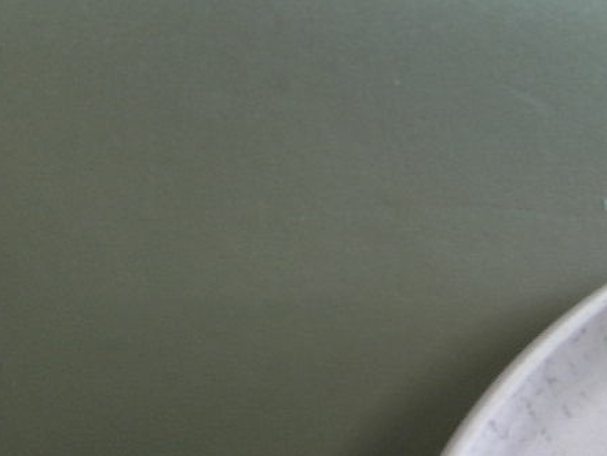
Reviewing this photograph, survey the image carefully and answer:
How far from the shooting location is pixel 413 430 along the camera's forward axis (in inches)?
6.39

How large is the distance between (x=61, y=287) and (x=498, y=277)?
0.11 m

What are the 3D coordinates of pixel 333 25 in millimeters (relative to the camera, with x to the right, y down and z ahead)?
(7, -48, 155)

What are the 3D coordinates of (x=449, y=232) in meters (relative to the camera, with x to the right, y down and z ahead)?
(0.037, 0.001, 0.160)

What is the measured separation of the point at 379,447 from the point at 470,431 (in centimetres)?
2.5

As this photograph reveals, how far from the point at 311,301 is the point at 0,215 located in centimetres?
7.5

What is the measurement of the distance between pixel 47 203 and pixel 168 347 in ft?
0.14

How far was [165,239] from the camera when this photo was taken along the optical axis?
6.09 inches

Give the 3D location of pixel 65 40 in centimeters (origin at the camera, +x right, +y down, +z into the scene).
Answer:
(-5.4, -4.2, 15.0)

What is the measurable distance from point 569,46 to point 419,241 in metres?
0.06

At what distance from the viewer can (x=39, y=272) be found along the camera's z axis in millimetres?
153

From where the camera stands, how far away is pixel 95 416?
15.6 cm

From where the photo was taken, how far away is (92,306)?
0.15 meters

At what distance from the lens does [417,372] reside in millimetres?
162

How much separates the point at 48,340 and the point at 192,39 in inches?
3.09

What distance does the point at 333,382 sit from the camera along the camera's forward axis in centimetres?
16.0

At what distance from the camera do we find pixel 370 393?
0.528ft

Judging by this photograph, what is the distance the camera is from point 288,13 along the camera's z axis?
0.15 metres
